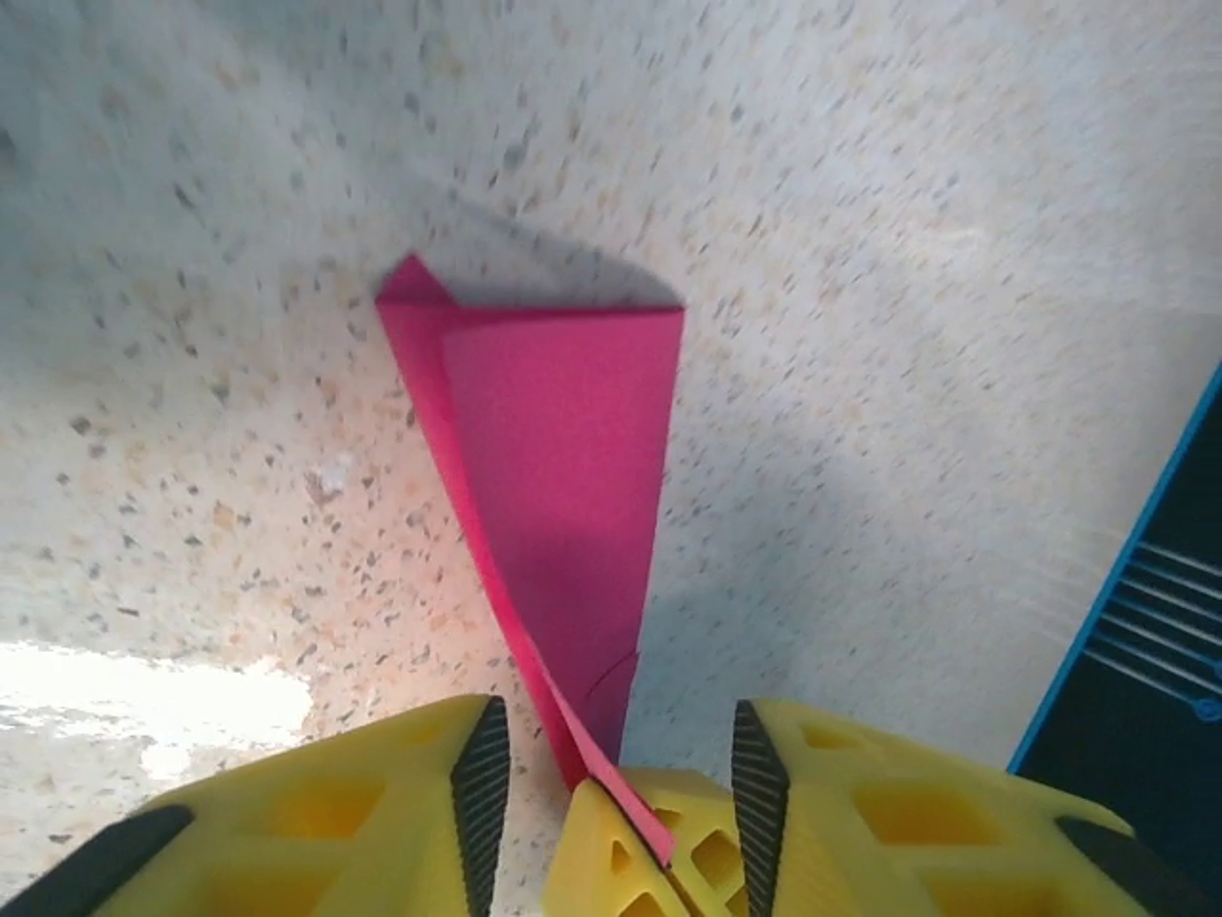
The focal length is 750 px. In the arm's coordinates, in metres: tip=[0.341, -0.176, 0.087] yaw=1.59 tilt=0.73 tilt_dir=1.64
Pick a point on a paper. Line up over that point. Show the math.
Paper: pixel (564, 478)
Going straight down, the gripper lands at: (360, 507)
Error right in the image ~ 0.046 m
Error up in the image ~ -0.007 m (measured parallel to the ground, though from here the point appears above the landing spot)
Image right, in the arm's axes = (cos(yaw), sin(yaw)) = (cos(1.59), sin(1.59)) = (-0.019, 1.000)
Image up, in the arm's axes = (-sin(yaw), cos(yaw)) = (-1.000, -0.019)
Move = error right * image right + error up * image up = 0.046 * (-0.019, 1.000) + (-0.007) * (-1.000, -0.019) = (0.006, 0.046) m
Goal = tip + move = (0.341, -0.176) + (0.006, 0.046) = (0.347, -0.130) m
Distance to move = sqrt(0.006**2 + 0.046**2) = 0.046 m
Lined up before moving (within 0.02 m)? 0.046 >= 0.02, so no
